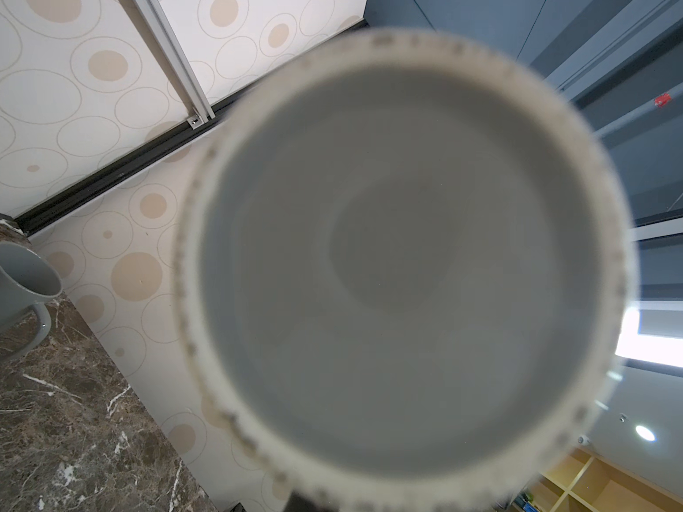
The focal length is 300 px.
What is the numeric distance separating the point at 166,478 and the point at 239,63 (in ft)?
2.597

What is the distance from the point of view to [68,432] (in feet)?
1.412

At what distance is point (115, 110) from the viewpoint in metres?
0.602

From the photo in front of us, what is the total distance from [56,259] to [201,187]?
0.852 metres

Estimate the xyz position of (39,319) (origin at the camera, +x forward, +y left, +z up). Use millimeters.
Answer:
(374, 358, -71)

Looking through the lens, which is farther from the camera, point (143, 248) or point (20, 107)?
point (143, 248)

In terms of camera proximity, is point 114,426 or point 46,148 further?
point 46,148

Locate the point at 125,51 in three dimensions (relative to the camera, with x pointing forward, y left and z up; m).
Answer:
(0.526, 0.365, 0.325)

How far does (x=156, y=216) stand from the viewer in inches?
28.63

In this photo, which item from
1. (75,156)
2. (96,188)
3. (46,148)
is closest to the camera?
(46,148)

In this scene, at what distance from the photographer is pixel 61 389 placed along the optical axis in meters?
0.467

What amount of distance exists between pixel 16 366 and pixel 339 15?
91.3 cm

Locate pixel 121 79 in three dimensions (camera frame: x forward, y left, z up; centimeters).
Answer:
(56.2, 39.6, 30.0)

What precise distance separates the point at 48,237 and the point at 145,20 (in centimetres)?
49.9

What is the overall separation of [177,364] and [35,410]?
11.10 inches

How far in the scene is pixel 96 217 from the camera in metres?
0.710

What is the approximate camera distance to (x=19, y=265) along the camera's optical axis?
404 mm

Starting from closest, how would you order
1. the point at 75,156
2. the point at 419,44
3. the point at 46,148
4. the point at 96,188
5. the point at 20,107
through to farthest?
the point at 419,44 → the point at 20,107 → the point at 46,148 → the point at 75,156 → the point at 96,188

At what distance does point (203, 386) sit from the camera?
6.4cm

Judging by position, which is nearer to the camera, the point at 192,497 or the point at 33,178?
the point at 192,497

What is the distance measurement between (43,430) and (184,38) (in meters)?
0.617

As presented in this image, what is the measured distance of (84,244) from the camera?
2.292 ft

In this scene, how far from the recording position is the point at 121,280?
698 millimetres
